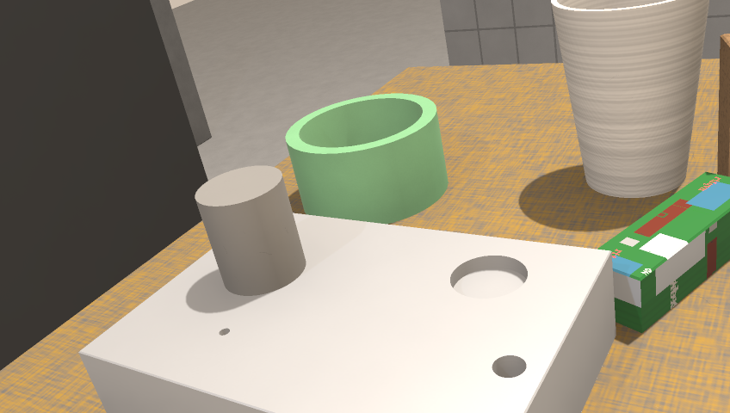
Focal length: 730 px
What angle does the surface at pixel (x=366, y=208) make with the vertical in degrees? 0
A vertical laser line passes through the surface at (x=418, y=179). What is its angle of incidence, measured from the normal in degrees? 90
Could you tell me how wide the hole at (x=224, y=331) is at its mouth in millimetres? 4
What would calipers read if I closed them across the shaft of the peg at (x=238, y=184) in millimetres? 36
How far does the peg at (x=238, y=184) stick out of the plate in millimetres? 42
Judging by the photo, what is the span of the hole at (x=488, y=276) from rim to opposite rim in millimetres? 30
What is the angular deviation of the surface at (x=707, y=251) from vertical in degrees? 0
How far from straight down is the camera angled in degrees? 64
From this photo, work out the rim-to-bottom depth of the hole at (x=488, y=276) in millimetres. 6
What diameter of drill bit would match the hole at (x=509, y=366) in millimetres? 11
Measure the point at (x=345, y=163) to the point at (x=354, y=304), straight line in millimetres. 137
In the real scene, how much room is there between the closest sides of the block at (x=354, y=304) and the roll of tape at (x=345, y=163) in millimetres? 51
